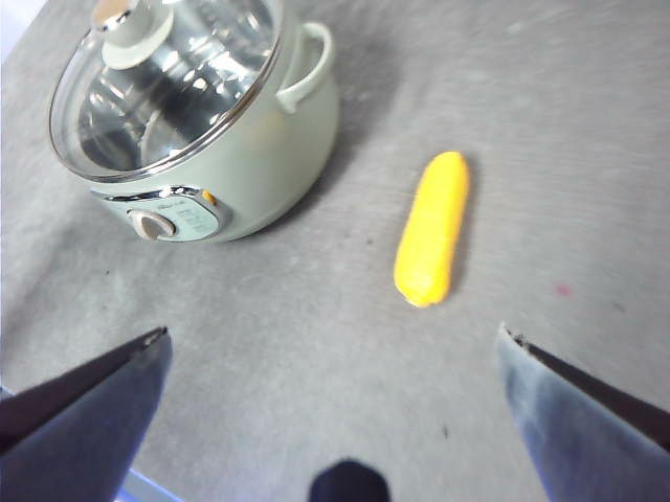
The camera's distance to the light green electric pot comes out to 20 inches.
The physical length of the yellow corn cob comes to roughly 5 inches.
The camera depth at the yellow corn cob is 14 inches.
